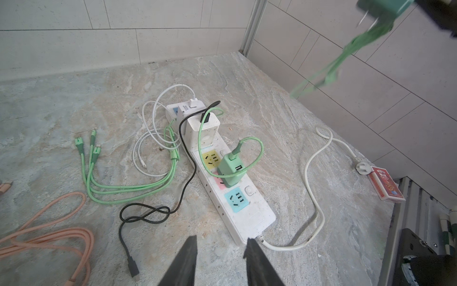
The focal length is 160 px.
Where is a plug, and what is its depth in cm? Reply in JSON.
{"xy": [363, 169], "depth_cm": 44.4}
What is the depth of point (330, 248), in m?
0.31
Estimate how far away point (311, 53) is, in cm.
56.6
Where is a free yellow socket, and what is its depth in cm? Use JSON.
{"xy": [210, 158], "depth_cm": 30.8}
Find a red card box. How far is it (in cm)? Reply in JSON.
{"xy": [385, 183], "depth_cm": 43.0}
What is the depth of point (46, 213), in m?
0.22
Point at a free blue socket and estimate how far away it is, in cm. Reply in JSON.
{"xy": [237, 199], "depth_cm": 27.6}
